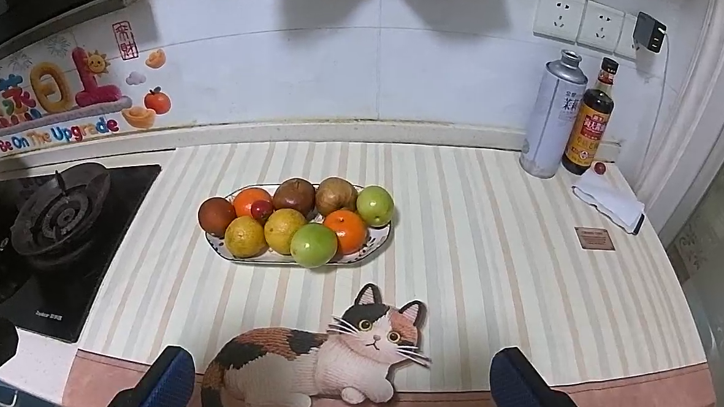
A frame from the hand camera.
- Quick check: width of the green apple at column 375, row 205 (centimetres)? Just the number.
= 5.2
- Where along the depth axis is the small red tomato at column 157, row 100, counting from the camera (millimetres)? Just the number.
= 666
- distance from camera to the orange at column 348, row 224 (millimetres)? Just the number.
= 509
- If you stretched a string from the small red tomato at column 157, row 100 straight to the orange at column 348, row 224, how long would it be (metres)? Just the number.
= 0.491
